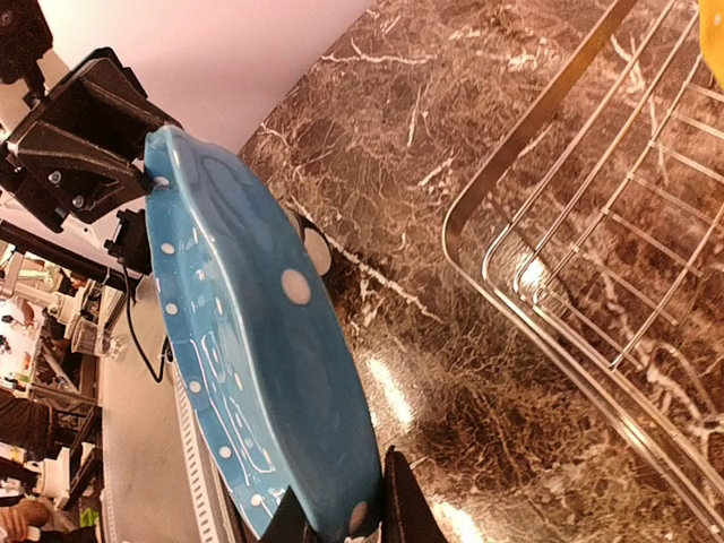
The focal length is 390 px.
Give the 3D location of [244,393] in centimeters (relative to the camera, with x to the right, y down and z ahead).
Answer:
(-4.2, 4.8, 14.6)

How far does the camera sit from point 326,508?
6.5 cm

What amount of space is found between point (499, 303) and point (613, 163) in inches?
5.17

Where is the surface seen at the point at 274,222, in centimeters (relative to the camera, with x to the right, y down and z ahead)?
(-1.7, -1.1, 8.2)

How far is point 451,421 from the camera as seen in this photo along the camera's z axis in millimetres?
240

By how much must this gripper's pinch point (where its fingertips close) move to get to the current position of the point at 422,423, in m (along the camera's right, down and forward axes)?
(0.049, 0.053, 0.159)

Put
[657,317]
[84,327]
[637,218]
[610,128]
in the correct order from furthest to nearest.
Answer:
[84,327] > [610,128] > [637,218] > [657,317]

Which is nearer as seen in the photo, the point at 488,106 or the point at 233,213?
the point at 233,213

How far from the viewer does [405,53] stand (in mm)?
437

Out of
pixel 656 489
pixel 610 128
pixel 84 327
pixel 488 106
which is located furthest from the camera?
pixel 84 327

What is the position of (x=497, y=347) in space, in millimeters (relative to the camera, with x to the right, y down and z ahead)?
(96, 49, 239)

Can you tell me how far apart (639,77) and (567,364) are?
0.759ft

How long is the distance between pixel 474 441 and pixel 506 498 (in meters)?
0.043

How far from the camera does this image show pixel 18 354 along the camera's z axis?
8.450 feet

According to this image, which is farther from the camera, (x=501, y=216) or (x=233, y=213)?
(x=501, y=216)

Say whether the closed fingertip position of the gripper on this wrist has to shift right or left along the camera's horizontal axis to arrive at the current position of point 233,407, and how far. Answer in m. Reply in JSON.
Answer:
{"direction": "left", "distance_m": 0.049}

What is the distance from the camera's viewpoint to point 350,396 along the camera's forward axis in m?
0.074

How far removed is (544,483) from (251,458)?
16.5cm

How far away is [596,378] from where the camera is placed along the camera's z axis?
0.188m

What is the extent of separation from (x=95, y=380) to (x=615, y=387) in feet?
13.157

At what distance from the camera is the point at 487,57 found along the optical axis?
1.116ft

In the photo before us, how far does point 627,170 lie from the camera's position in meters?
0.213

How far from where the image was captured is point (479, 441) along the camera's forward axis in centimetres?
22.1

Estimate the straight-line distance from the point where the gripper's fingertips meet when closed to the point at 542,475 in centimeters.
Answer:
15.9

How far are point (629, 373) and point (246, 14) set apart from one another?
0.709 m

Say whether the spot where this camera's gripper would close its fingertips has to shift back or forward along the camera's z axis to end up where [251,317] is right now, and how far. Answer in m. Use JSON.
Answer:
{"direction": "back", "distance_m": 0.027}

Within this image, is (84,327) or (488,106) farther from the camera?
(84,327)
